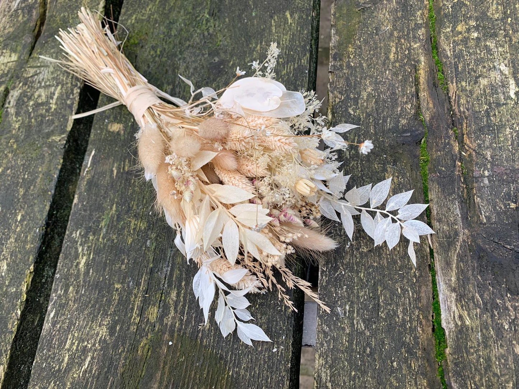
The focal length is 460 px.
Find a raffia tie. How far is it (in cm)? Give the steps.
Pixel: (140, 101)
Edges: (133, 115), (148, 86)
Size in the image = √((148 − 133)² + (115 − 86)²) = 33 px
True size ≈ 2.4 cm
Distance from the camera = focal length × true size ÷ size in the image = 460 × 2.4 ÷ 33 = 33.5 cm
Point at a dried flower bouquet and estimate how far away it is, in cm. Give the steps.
Pixel: (241, 174)
Edges: (59, 31), (412, 262)
Size in the image = √((412 − 59)² + (262 − 31)²) = 422 px
True size ≈ 26.6 cm
Distance from the camera = focal length × true size ÷ size in the image = 460 × 26.6 ÷ 422 = 29.0 cm
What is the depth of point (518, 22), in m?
0.338
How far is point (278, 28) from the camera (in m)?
0.381
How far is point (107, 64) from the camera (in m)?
0.364
